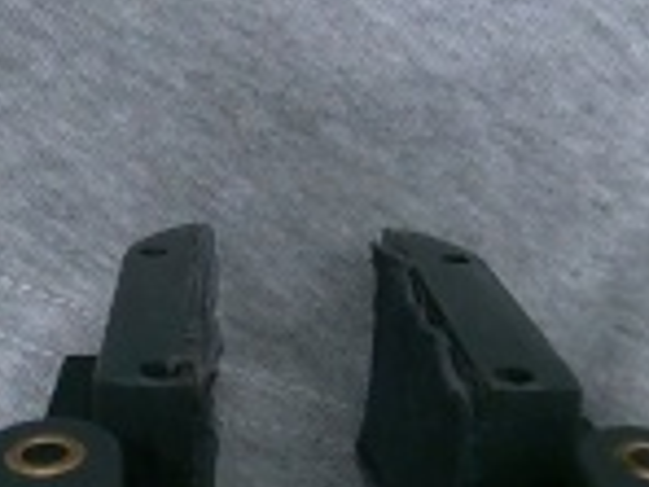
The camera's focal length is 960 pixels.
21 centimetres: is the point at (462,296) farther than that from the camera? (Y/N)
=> N
